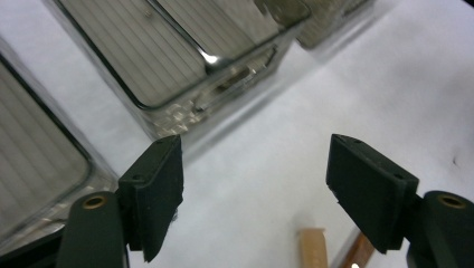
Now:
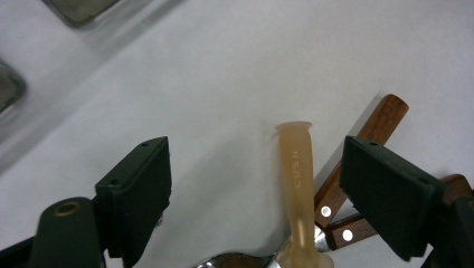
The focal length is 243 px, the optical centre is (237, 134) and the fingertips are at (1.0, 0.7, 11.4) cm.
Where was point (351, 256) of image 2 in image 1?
out of view
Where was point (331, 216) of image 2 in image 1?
out of view
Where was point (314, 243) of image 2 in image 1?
out of view
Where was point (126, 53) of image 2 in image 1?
[195, 166]
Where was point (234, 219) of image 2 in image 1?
out of view
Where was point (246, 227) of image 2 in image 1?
out of view
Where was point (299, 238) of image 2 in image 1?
out of view
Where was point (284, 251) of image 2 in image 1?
out of view
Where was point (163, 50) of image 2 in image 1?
[220, 165]
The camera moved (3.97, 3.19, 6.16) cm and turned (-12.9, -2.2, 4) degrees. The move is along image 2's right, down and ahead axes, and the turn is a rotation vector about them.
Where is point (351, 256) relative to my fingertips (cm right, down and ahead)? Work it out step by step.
Same point in image 1: out of view, so can't triangulate
Estimated depth ≈ 14.5 cm
Right of the camera ≈ 6.9 cm
Down from the camera ≈ 7.4 cm
Offset = (right, down, depth) - fingertips = (6.9, 7.4, 14.5) - (1.0, 0.7, 11.4) = (5.9, 6.7, 3.1) cm
Between the fingers? no
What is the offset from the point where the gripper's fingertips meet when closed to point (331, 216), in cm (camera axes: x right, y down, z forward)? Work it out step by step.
Same point in image 1: out of view, so can't triangulate
Estimated depth ≈ 13.7 cm
Right of the camera = (x - centre x) × depth / focal length = (331 - 237) × 13.7 / 243 = 5.3 cm
Down from the camera = (y - centre y) × depth / focal length = (216 - 134) × 13.7 / 243 = 4.6 cm
Offset = (right, down, depth) - fingertips = (5.3, 4.6, 13.7) - (1.0, 0.7, 11.4) = (4.3, 3.9, 2.3) cm
Between the fingers? no
